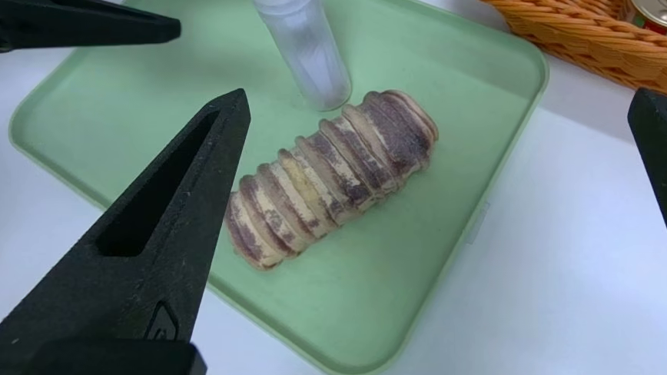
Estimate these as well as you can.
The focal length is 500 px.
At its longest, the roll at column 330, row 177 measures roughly 15 cm.
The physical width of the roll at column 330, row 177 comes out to 6 cm.
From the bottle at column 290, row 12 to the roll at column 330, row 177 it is 10 cm.
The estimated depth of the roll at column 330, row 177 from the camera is 31 cm.
